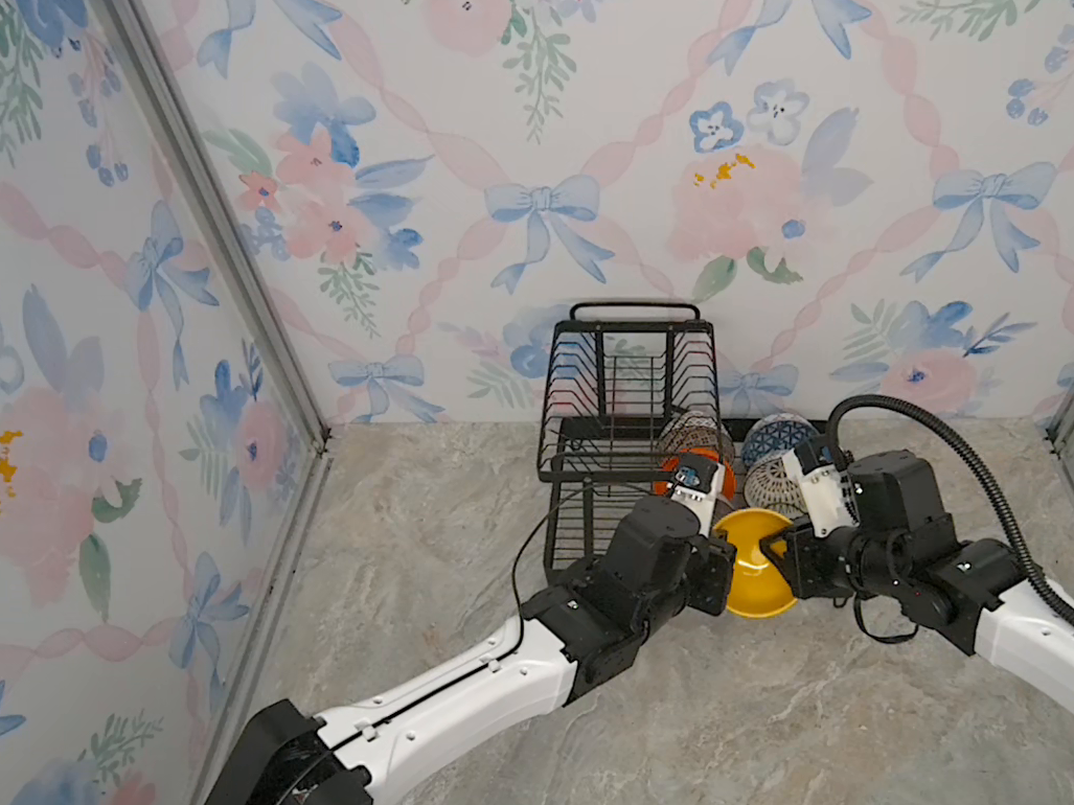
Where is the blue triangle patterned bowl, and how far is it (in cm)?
(782, 433), 115.5 cm
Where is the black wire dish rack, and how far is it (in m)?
(632, 382), 1.205 m
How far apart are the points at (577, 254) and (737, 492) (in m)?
0.39
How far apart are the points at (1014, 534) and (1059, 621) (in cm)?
6.6
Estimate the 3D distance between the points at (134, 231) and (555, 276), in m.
0.48
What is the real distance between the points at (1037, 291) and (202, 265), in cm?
109.7
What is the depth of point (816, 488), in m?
0.74
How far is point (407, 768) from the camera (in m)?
0.47
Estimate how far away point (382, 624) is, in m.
1.01
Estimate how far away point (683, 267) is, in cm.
105.7
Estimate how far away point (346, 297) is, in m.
1.08
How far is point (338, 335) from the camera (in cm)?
112.3
